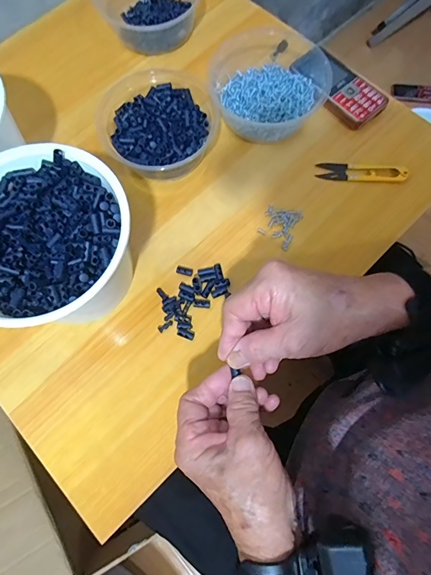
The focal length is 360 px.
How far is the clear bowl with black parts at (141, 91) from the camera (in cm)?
43.6
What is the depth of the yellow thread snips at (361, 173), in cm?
43.9
